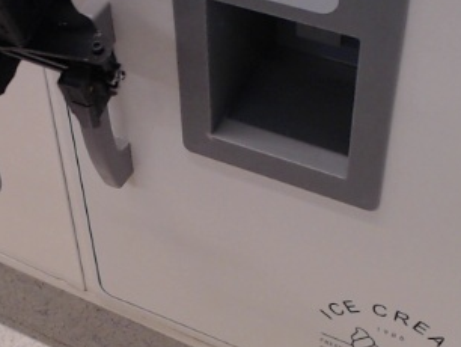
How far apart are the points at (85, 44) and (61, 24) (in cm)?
1.6
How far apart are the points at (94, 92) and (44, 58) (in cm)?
2.8
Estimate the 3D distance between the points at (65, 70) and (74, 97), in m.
0.014
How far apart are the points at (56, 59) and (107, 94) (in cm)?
4.5
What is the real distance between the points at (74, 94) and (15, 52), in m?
0.039
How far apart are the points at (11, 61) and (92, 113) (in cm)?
6.6
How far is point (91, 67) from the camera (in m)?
0.416
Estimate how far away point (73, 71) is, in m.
0.418
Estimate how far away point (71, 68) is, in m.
0.419
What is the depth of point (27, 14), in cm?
40.0
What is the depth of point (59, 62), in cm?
42.6
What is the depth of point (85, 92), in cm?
42.1
